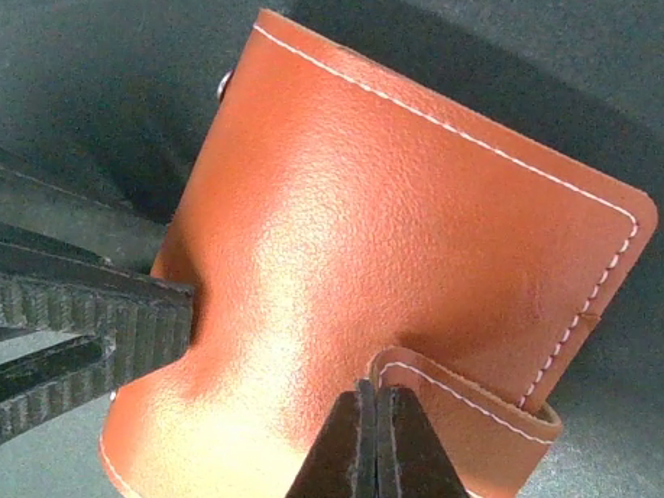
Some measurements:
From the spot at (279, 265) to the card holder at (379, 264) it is 1.9cm.
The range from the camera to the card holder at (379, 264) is 9.9cm.
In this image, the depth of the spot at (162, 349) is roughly 11.1cm.
